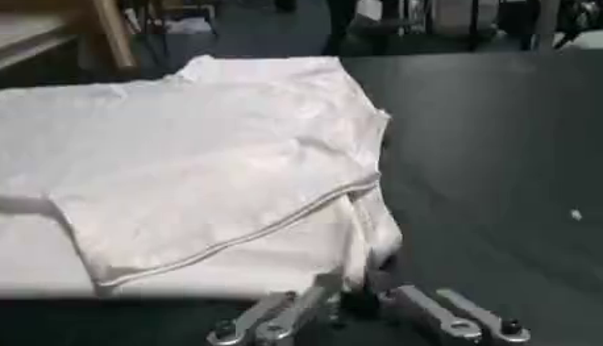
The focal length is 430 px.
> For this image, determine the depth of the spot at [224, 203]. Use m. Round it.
0.29 m.
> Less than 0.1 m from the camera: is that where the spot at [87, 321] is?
No.
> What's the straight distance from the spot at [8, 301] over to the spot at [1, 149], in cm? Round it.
23 cm.
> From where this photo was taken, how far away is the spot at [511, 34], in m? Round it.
3.58 m.
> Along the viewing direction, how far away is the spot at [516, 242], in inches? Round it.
9 in.
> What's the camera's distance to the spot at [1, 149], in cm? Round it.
42 cm.
